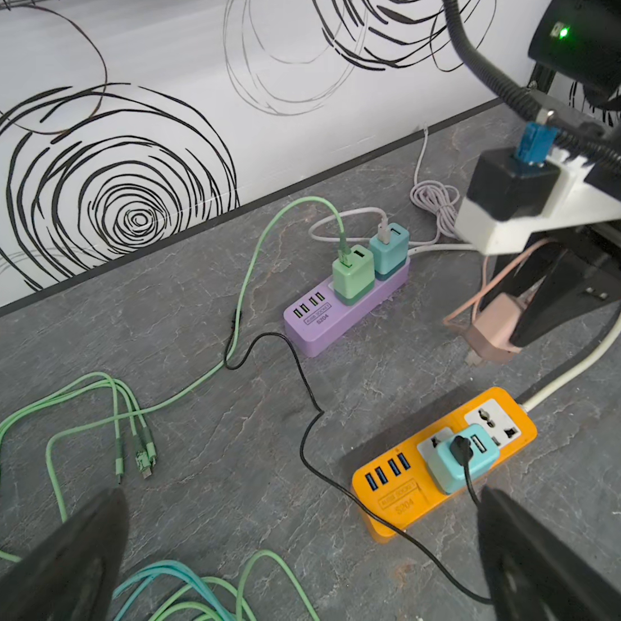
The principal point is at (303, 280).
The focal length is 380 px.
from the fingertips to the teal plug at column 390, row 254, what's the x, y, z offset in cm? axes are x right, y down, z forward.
(9.2, -8.5, 29.5)

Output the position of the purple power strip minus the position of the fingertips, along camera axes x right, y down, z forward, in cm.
(1.8, -2.3, 30.2)

